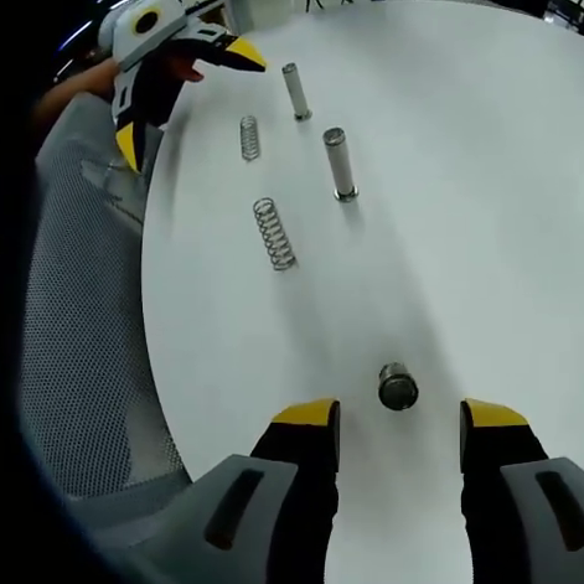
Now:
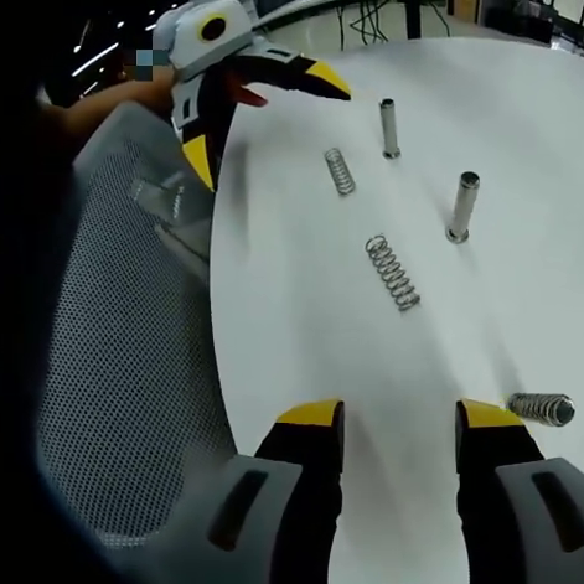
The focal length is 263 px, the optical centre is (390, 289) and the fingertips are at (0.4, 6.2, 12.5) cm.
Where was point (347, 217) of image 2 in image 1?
[249, 182]
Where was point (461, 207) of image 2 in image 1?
[335, 165]
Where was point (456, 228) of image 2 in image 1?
[341, 187]
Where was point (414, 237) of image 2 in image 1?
[306, 199]
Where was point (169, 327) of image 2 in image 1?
[108, 289]
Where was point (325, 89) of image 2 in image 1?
[243, 63]
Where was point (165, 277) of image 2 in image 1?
[108, 245]
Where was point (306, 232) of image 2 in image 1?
[215, 198]
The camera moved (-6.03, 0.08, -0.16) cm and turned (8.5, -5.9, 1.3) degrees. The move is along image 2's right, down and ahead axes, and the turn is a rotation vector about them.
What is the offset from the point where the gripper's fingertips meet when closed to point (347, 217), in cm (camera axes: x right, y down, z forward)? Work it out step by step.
Same point in image 1: (249, 182)
Lens distortion: too large to triangulate
Depth by eye ≈ 19.9 cm
Right of the camera ≈ -3.4 cm
Down from the camera ≈ -5.6 cm
From the fingertips = (right, down, depth) - fingertips = (-3.4, -5.6, 19.9) - (0.4, 6.2, 12.5) = (-3.8, -11.8, 7.4) cm
Is that point where the fingertips would close? no
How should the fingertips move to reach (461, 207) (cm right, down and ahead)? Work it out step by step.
Same point in image 1: (335, 165)
Lens distortion: too large to triangulate
Depth by eye ≈ 14.5 cm
Right of the camera ≈ 4.2 cm
Down from the camera ≈ -4.8 cm
From the fingertips = (right, down, depth) - fingertips = (4.2, -4.8, 14.5) - (0.4, 6.2, 12.5) = (3.8, -11.0, 2.0) cm
Is that point where the fingertips would close? no
